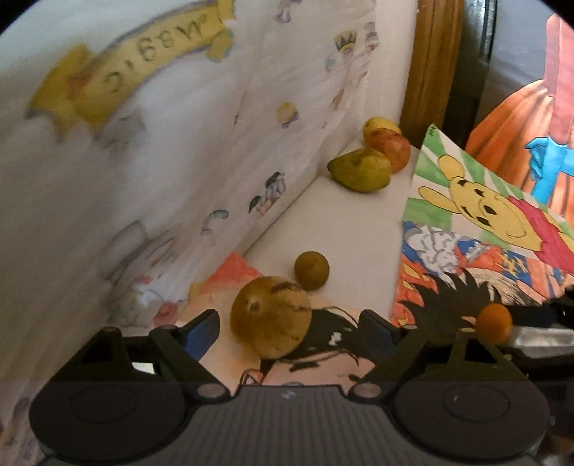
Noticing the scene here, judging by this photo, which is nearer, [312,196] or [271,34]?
[271,34]

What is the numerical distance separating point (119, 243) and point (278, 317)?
90 millimetres

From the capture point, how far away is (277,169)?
6.41 inches

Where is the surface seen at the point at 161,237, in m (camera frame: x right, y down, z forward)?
(-0.043, -0.004, 0.082)

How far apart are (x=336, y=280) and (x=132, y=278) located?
0.15m

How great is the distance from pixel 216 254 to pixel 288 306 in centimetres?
4.8

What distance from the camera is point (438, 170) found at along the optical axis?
0.34 meters

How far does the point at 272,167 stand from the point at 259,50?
0.08 metres

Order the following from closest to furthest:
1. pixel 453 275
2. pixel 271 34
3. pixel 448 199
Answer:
pixel 271 34 → pixel 453 275 → pixel 448 199

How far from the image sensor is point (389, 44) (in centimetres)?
30.6

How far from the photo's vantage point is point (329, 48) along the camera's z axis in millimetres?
144

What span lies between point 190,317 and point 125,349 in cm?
8.7

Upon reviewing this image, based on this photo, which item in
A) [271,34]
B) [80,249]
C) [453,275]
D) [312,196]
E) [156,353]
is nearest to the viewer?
[80,249]

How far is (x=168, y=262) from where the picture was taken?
9.4cm

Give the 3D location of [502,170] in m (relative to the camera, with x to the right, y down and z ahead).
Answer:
(0.546, -0.201, 0.495)

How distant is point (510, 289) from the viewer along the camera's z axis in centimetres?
19.4

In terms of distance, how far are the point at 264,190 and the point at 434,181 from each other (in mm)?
285

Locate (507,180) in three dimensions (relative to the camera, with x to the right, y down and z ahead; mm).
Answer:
(570, -177, 502)

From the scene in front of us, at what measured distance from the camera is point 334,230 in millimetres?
244

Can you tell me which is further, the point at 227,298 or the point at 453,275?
the point at 453,275

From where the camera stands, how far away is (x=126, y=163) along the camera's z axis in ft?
0.19

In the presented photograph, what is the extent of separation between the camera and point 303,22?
120mm

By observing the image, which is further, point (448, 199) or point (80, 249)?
point (448, 199)
